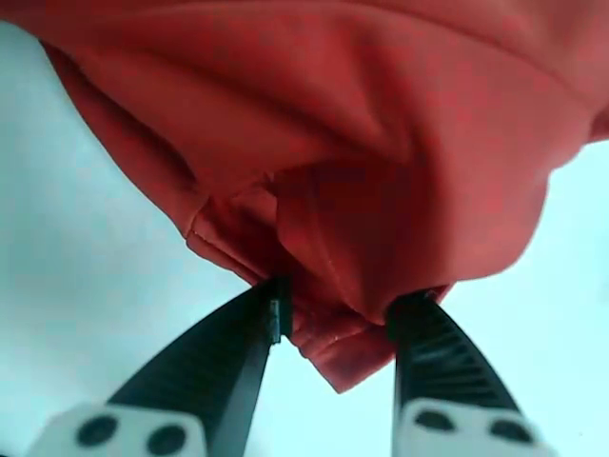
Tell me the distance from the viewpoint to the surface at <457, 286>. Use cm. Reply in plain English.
Approximately 16.4 cm.
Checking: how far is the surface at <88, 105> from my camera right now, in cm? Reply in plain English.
Maybe 13.2 cm.
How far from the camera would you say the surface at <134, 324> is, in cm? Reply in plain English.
It's about 17.9 cm away.
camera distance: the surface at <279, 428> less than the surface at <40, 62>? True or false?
False
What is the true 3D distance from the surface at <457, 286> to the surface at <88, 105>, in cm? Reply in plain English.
The distance is about 14.1 cm.
